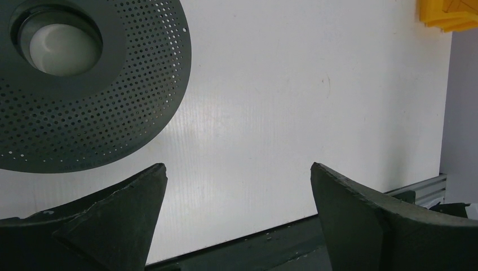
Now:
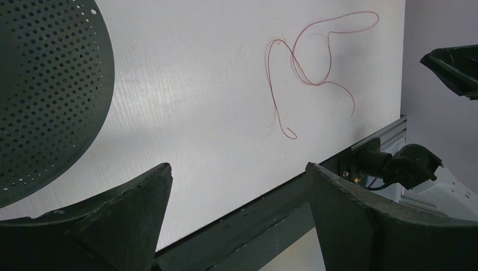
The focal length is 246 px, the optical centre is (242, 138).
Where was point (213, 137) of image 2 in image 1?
[252, 156]
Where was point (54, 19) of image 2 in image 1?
[156, 31]
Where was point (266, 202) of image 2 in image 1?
[291, 232]
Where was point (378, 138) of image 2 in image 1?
[413, 191]
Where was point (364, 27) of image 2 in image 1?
[407, 79]
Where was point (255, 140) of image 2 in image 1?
[289, 167]
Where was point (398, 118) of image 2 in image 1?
[436, 175]
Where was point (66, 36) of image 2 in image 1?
[160, 46]
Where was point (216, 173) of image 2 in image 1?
[249, 190]
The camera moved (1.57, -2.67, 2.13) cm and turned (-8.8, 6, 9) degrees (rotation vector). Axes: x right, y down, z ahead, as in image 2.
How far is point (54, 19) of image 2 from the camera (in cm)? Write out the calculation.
Match in image 1: (156, 31)
Lens distortion: small
With the camera's turn undone = (156, 31) rotated by (8.8, -6, -9) degrees = (96, -5)
Disparity in x = 96 − 54 = 42 px
Pixels from centre = 96 − 242 = -146 px
Depth = (focal length × move right − pixels from centre × move ahead) / disparity = (246 × 1.57 − (-146) × 2.13) / 42 = (386.22 − (-310.98)) / 42 = 697.2 / 42 = 16.6 cm
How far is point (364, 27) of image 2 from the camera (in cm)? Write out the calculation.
Match in image 1: (407, 79)
Lens distortion: small
With the camera's turn undone = (407, 79) rotated by (8.8, -6, -9) degrees = (366, 19)
Disparity in y = 19 − 27 = -8 px, too small to triangulate
Estimated depth ≈ 52.8 cm
